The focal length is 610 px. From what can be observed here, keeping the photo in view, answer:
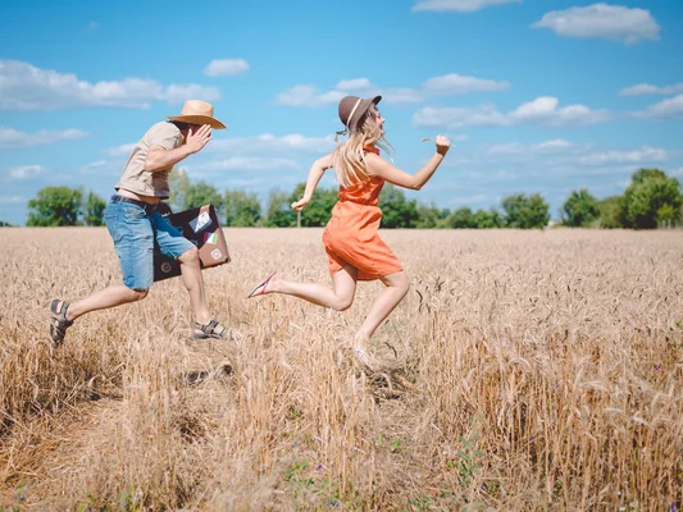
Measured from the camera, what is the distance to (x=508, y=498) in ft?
10.7

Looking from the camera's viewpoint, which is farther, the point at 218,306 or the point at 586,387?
the point at 218,306

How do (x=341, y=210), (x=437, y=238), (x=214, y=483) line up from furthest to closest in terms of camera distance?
(x=437, y=238) → (x=341, y=210) → (x=214, y=483)

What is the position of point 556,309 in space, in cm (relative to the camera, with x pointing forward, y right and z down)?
(433, 152, 38)

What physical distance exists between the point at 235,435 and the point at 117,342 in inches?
113

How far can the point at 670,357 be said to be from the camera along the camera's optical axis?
4.01m

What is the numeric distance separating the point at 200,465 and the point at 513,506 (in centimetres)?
183

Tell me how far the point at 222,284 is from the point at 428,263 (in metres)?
5.52

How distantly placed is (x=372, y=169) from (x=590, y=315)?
1.90 m

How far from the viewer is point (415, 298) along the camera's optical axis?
9035 millimetres

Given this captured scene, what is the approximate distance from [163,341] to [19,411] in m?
1.46

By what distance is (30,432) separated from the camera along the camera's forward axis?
166 inches

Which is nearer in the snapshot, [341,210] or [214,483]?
[214,483]

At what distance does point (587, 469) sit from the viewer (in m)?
3.23

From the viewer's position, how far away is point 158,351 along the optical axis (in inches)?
155

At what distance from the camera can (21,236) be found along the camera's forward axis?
27983 millimetres

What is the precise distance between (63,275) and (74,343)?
2.39 metres

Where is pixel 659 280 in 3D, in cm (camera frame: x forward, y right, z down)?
(629, 328, 26)

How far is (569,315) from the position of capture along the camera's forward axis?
4.11 m

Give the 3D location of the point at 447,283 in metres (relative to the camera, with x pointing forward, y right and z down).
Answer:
(5.84, 1.02, 0.26)

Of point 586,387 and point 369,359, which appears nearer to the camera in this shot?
point 586,387

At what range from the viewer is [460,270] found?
8.22m

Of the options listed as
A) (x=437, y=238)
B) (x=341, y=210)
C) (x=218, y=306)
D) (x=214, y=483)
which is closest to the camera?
(x=214, y=483)
